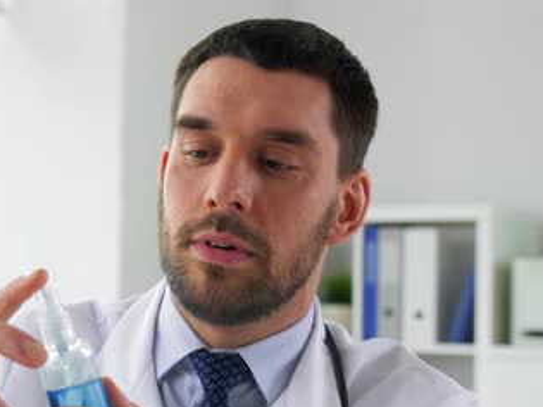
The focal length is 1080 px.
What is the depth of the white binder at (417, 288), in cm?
327.7
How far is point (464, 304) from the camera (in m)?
3.270
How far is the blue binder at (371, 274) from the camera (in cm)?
334.6
